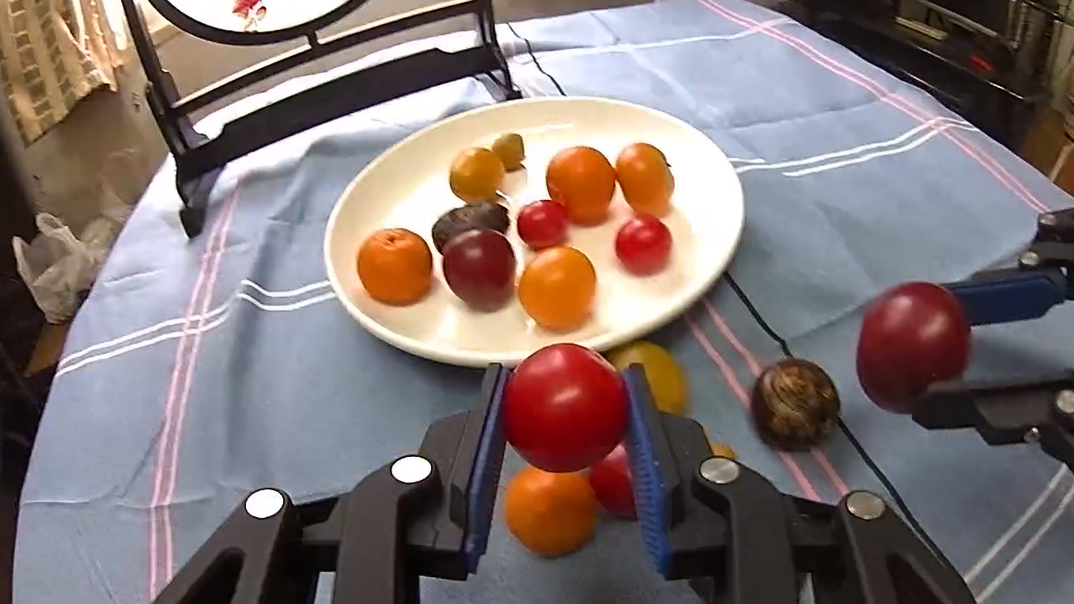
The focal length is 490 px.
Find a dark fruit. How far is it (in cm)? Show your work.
Location: (480, 265)
Endpoints: (479, 229), (479, 310)
Apparent size = 310 − 229 = 81 px
True size ≈ 4.1 cm
Distance = focal length × true size / apparent size = 490 × 4.1 / 81 = 24.8 cm
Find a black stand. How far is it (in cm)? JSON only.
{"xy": [198, 158], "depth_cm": 38.7}
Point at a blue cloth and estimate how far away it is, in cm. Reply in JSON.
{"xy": [216, 372], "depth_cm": 23.3}
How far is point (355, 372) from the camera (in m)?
0.235
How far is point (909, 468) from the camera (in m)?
0.161
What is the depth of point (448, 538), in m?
0.066
